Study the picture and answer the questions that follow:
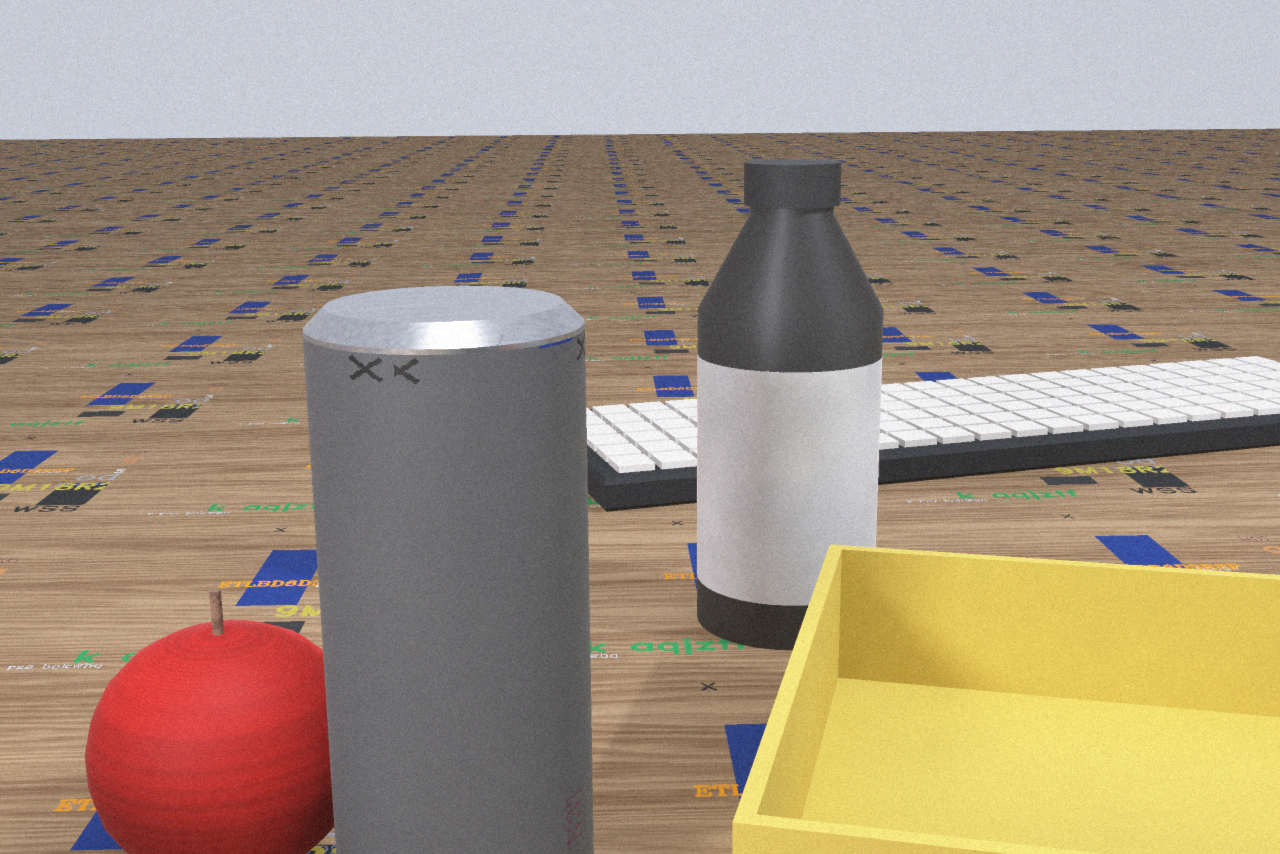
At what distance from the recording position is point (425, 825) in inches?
10.50

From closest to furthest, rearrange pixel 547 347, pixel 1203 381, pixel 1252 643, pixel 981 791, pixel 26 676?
1. pixel 547 347
2. pixel 981 791
3. pixel 1252 643
4. pixel 26 676
5. pixel 1203 381

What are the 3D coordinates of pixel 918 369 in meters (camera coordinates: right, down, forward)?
(0.171, -0.035, 0.873)

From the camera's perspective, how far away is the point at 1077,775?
1.180 ft

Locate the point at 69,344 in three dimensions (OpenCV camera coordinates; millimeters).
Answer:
(-392, -57, 977)

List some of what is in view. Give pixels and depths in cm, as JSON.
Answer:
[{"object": "keyboard", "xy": [976, 426], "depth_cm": 65.9}]

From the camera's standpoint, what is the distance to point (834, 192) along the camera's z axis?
433 millimetres

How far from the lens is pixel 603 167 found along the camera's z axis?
2.858m

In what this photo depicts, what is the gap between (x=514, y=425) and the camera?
0.253 m

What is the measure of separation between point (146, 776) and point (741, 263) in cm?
22.9

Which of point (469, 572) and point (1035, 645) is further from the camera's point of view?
point (1035, 645)

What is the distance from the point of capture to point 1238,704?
15.48 inches

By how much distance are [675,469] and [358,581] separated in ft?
1.146

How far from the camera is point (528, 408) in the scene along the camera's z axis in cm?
25.4

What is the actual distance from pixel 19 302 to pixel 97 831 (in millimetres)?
926

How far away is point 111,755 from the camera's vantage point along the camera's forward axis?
29.9 cm

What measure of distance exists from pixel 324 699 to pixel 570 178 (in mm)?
2297

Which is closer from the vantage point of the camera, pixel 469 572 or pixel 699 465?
pixel 469 572
